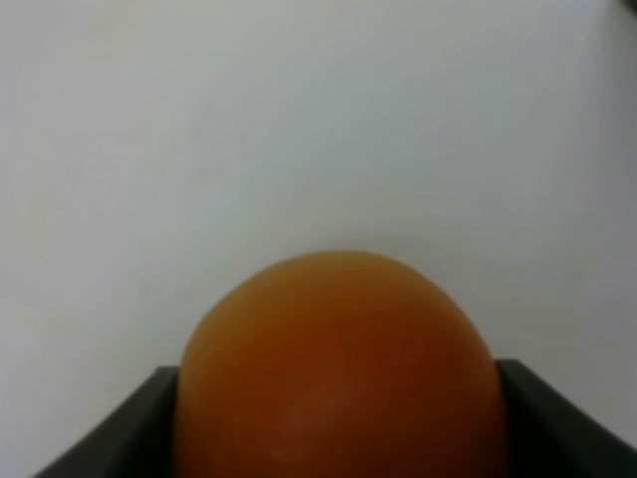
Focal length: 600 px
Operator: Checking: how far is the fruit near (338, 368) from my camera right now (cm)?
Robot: ~8.8 centimeters
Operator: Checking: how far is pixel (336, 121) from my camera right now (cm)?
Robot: ~13.3 centimeters
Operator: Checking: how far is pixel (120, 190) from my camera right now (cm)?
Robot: ~13.2 centimeters
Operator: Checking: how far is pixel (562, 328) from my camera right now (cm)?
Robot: ~14.8 centimeters
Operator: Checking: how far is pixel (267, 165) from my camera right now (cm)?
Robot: ~13.4 centimeters
